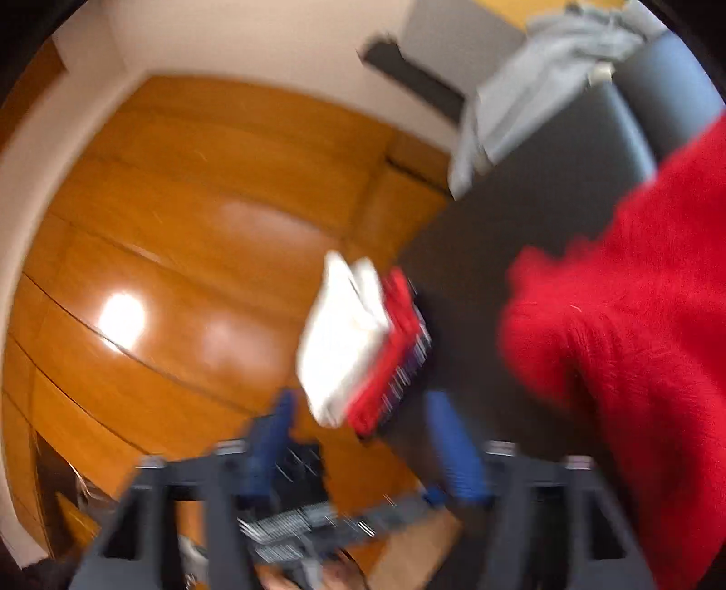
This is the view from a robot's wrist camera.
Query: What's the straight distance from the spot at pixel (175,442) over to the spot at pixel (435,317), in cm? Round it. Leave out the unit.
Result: 106
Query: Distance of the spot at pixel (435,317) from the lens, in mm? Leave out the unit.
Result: 484
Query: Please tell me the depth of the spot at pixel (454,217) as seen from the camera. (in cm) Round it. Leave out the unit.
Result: 57
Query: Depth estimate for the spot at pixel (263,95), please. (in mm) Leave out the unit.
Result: 1122
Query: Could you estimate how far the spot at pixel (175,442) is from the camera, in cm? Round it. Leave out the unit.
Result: 85
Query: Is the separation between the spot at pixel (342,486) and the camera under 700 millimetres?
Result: No.
